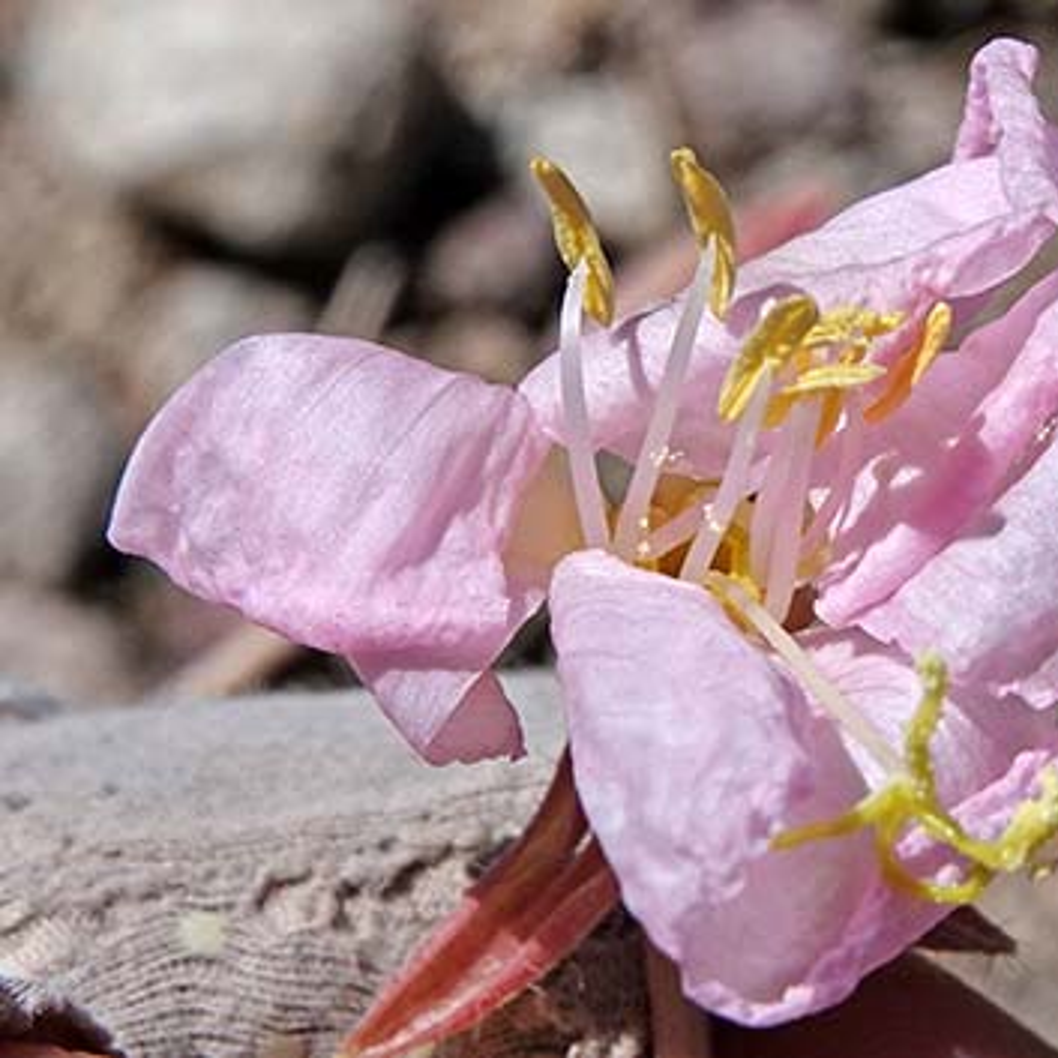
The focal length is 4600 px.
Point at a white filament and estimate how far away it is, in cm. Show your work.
Position in the image: (663, 415)
Edges: (624, 555), (708, 247)
Apparent size = √((708 − 624)² + (555 − 247)²) = 319 px
Actual size ≈ 1.3 cm
Depth = focal length × actual size ÷ apparent size = 4600 × 1.3 ÷ 319 = 18.7 cm
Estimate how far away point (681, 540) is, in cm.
18.5
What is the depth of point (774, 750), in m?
0.168
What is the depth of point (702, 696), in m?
0.170
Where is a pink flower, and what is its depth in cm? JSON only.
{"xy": [777, 537], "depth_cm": 18.2}
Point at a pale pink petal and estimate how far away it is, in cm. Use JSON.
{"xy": [852, 265], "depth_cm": 18.4}
